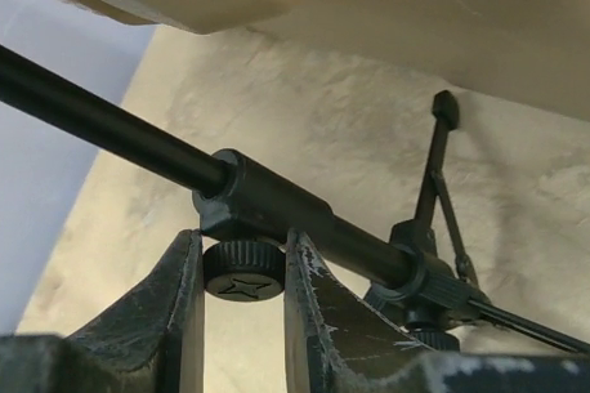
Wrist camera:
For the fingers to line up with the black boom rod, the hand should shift five centimetres left.
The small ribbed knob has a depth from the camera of thirteen centimetres.
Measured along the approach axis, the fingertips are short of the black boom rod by two centimetres.
